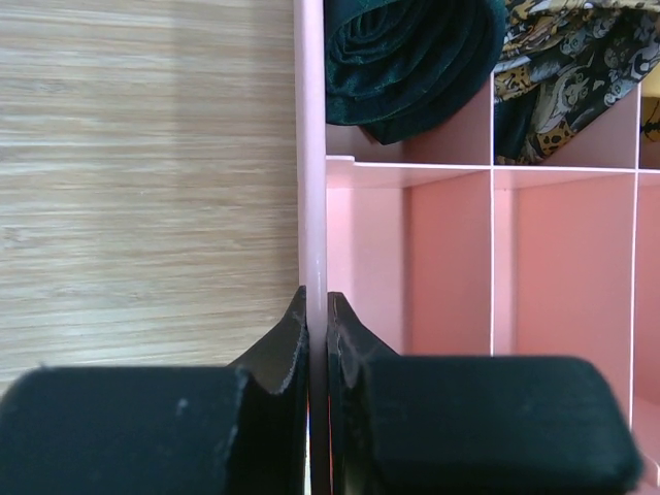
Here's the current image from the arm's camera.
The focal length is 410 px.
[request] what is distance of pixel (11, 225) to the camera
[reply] approx. 6.4 inches
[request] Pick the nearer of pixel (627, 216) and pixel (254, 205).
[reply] pixel (627, 216)
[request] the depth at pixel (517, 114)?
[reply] approx. 7.2 inches
